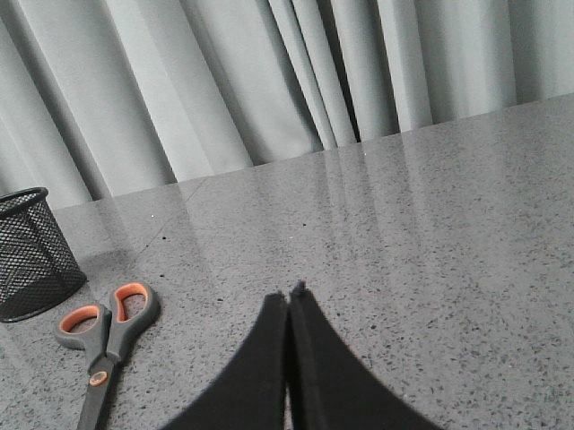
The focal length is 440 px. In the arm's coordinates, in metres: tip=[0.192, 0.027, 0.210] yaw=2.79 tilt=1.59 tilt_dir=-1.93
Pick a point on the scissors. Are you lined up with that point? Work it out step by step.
Scissors: at (106, 342)
Going straight down, the gripper lands: below the picture
Offset right in the picture ~ -0.160 m
Offset up in the picture ~ 0.163 m
Picture right, in the arm's axes = (cos(yaw), sin(yaw)) = (cos(2.79), sin(2.79)) = (-0.939, 0.344)
Picture up, in the arm's axes = (-sin(yaw), cos(yaw)) = (-0.344, -0.939)
Move = offset right * picture right + offset up * picture up = -0.160 * (-0.939, 0.344) + 0.163 * (-0.344, -0.939) = (0.094, -0.208) m
Goal = tip + move = (0.192, 0.027) + (0.094, -0.208) = (0.286, -0.181) m
Distance to move = sqrt(0.094**2 + (-0.208)**2) = 0.228 m
Lined up (within 0.02 m)? 0.228 >= 0.02, so no
